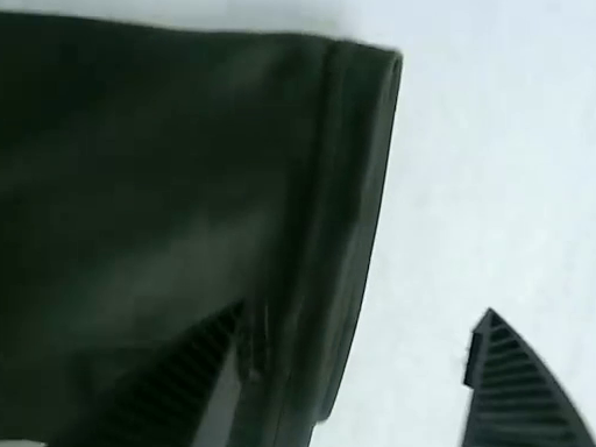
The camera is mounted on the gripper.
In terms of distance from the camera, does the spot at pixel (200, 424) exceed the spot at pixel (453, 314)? no
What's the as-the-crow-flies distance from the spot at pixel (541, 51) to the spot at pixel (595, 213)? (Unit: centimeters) 5.8cm
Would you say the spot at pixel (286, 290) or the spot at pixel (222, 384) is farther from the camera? the spot at pixel (286, 290)
